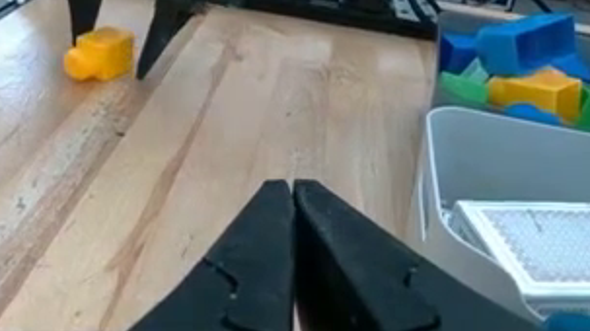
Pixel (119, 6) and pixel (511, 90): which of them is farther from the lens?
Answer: pixel (119, 6)
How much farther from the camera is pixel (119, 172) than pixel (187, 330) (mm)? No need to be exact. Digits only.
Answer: 344
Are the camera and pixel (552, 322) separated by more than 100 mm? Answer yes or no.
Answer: yes
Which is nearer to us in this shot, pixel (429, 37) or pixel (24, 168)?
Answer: pixel (24, 168)
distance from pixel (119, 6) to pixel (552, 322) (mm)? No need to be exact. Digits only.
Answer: 549
